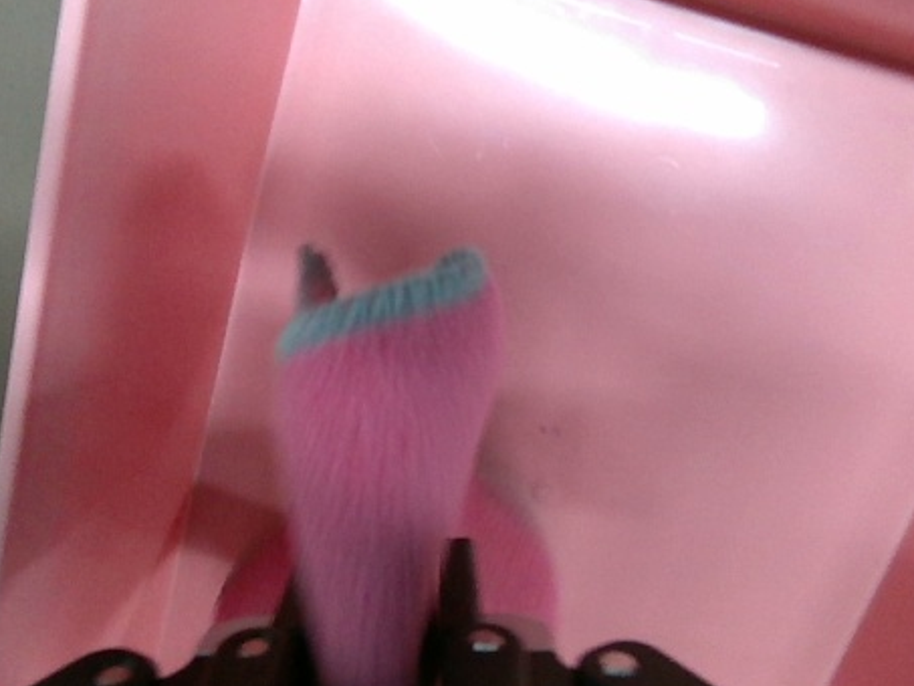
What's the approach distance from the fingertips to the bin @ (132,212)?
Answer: 0.9 cm.
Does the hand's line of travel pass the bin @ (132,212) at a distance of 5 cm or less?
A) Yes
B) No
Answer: B
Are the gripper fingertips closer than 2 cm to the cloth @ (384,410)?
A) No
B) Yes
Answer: A
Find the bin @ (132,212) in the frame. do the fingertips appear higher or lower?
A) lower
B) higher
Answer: A
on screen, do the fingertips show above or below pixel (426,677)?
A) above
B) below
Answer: A
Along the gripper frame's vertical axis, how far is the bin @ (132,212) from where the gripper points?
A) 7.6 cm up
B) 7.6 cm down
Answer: A
